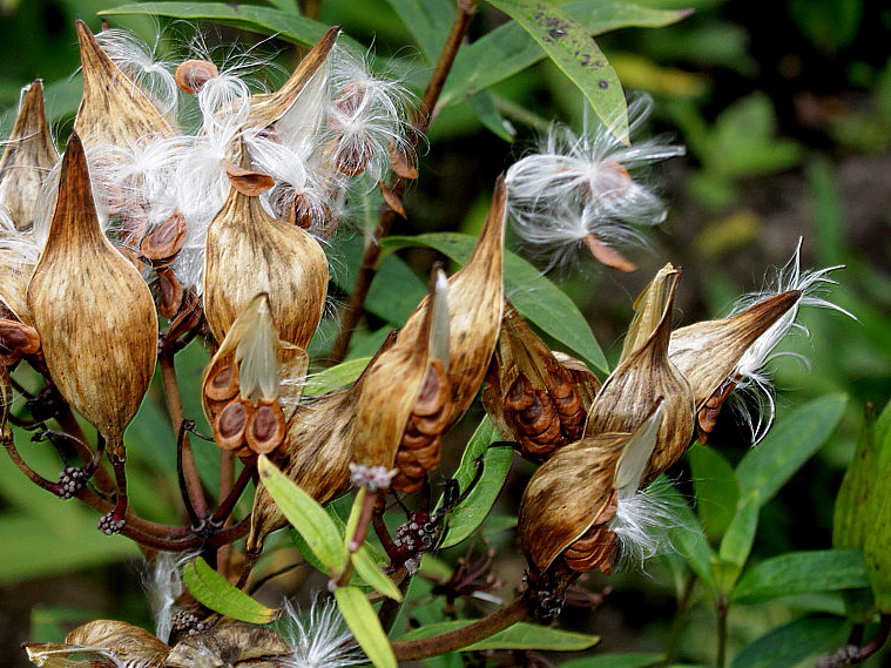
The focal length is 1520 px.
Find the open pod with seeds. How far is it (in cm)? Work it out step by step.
Position in the image: (92, 317)
Edges: (71, 137), (116, 528)
Apparent span = √((116 − 71)² + (528 − 137)²) = 394 px
True span ≈ 6.7 cm
Depth = focal length × true span / apparent span = 1520 × 6.7 / 394 = 25.8 cm
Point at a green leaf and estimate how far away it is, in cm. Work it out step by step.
Position in the image: (525, 294)
Edges: (386, 237), (607, 362)
Apparent span = √((607 − 386)² + (362 − 237)²) = 254 px
True span ≈ 5.2 cm
Depth = focal length × true span / apparent span = 1520 × 5.2 / 254 = 31.1 cm
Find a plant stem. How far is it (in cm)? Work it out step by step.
Position in the image: (461, 634)
Edges: (396, 658), (525, 611)
Apparent span = √((525 − 396)² + (658 − 611)²) = 137 px
True span ≈ 2.4 cm
Depth = focal length × true span / apparent span = 1520 × 2.4 / 137 = 26.6 cm
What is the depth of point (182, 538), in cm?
28.0
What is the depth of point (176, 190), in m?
0.283
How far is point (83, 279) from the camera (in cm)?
25.7
